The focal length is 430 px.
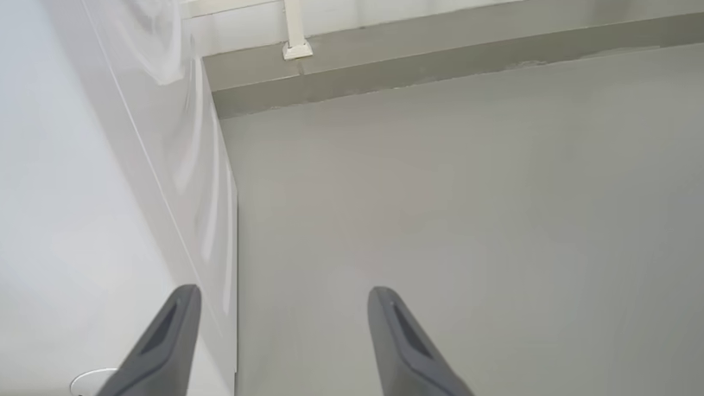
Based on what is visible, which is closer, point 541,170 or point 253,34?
point 541,170

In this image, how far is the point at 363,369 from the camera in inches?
18.98

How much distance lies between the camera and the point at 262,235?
0.66 m

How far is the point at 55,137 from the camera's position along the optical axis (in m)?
0.22

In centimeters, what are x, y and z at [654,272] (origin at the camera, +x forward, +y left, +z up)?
(57.6, -36.7, -9.3)

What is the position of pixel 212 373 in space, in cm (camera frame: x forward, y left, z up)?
(39.2, 13.6, -17.4)

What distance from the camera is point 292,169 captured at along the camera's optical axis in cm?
78.3

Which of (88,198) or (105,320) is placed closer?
(88,198)

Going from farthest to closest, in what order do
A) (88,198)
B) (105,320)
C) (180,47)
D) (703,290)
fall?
(703,290), (180,47), (105,320), (88,198)

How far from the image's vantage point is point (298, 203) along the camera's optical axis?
71.5 centimetres

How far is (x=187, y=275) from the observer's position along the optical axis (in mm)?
339

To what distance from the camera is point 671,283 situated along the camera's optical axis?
56.2 centimetres

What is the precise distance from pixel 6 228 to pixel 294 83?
737 millimetres

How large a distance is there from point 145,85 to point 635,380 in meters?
0.55

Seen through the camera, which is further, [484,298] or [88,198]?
[484,298]

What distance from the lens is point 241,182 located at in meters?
0.76

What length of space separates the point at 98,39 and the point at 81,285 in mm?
181

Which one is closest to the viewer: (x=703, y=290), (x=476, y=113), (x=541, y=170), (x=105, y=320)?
(x=105, y=320)

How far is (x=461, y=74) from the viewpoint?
994 mm

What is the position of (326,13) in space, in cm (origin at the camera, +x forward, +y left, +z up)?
(102.3, 6.2, 43.0)

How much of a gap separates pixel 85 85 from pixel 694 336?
629 millimetres

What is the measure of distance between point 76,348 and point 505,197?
0.61 meters

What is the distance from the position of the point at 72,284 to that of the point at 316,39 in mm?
891
